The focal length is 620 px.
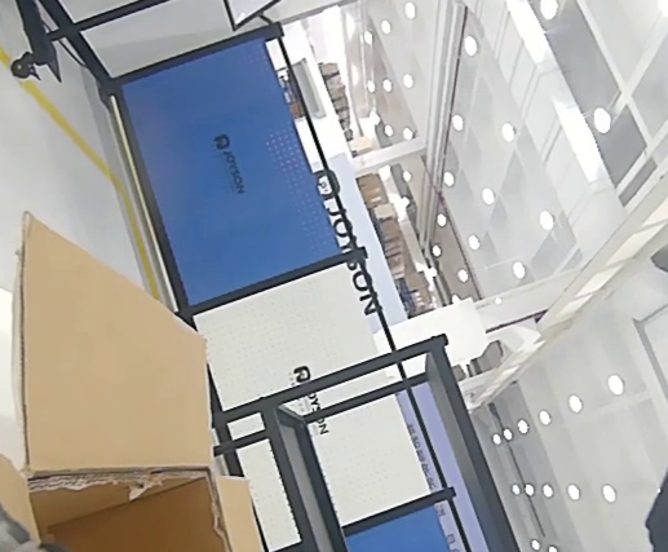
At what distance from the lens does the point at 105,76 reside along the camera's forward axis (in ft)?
13.158

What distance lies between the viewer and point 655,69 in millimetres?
4784

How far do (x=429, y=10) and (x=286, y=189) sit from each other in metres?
2.361

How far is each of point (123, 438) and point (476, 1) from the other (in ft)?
17.919

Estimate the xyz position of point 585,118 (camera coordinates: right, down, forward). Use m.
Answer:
(2.082, -1.302, 5.245)

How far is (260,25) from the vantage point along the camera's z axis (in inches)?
156.02

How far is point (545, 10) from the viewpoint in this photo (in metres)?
5.102

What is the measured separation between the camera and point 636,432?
5.643 metres

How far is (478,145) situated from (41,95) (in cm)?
389.5

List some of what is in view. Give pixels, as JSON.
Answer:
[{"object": "box", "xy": [141, 504]}]

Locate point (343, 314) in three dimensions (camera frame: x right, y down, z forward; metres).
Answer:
(0.050, 0.215, 3.452)

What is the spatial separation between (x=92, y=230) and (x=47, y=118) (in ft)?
1.669

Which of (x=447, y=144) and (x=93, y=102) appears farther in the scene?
(x=447, y=144)

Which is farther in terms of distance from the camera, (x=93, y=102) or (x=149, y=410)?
(x=93, y=102)

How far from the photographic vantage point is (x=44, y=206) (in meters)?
2.568

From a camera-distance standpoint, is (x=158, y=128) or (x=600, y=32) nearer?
(x=158, y=128)

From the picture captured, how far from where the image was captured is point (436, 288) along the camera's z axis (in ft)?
18.867

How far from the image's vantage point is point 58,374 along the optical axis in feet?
0.998
